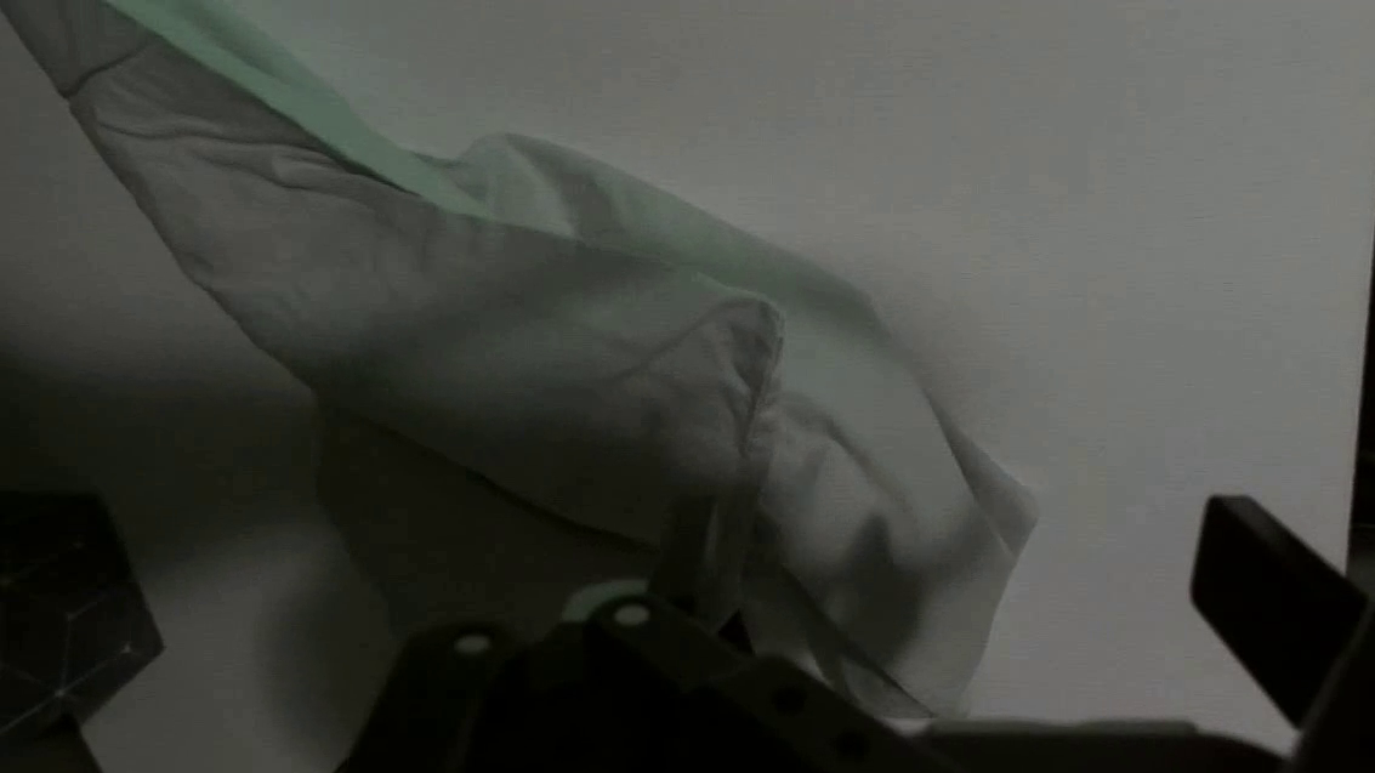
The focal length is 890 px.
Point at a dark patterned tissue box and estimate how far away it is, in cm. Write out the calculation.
Location: (78, 629)
Endpoints: (81, 495), (81, 717)
Span in the image = 717 - 495 = 222 px
Real span ≈ 13.4 cm
Distance from the camera = focal length · real span / span in the image = 890 · 13.4 / 222 = 53.7 cm
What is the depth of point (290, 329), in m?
0.381
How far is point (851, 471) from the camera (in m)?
0.339
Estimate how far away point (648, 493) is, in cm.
34.8
